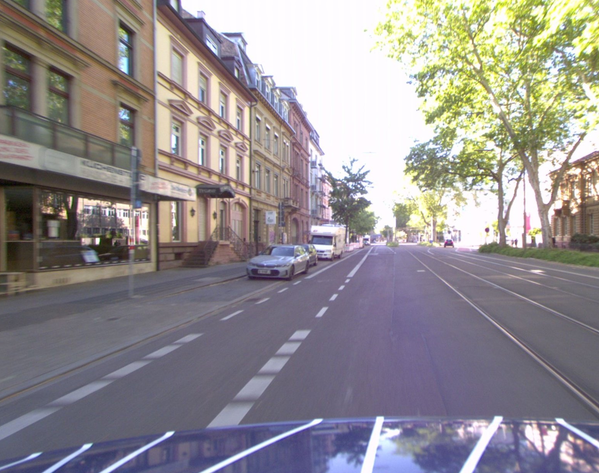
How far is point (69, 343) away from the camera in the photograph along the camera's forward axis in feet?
22.6

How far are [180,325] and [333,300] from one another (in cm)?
385

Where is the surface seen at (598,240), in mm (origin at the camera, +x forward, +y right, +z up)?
(28371, 28923, -342)

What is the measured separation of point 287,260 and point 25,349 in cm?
959

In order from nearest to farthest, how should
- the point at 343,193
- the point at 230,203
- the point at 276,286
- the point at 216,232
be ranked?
the point at 276,286, the point at 216,232, the point at 230,203, the point at 343,193

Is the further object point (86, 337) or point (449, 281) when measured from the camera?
point (449, 281)

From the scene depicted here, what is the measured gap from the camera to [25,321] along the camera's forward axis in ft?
28.2

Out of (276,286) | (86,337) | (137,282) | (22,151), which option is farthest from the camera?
(137,282)

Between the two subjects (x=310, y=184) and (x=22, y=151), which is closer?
(x=22, y=151)

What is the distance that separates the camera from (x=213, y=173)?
22.5 m

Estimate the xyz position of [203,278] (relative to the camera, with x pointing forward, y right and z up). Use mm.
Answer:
(15406, -3606, -1722)

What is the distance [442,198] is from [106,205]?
7051cm

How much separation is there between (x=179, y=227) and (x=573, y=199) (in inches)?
1609

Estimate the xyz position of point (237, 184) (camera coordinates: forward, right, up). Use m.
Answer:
(25.88, -3.85, 3.59)

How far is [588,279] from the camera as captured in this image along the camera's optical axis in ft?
37.0

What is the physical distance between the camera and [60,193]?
1324 cm

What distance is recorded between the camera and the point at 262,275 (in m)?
14.7

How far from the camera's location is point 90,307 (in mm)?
9969

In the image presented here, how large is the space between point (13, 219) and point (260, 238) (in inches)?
656

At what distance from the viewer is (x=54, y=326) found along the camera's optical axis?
798cm

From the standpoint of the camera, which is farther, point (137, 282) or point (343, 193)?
point (343, 193)

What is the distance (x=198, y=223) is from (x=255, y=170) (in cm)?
905

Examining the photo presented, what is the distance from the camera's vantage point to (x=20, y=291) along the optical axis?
36.8 ft
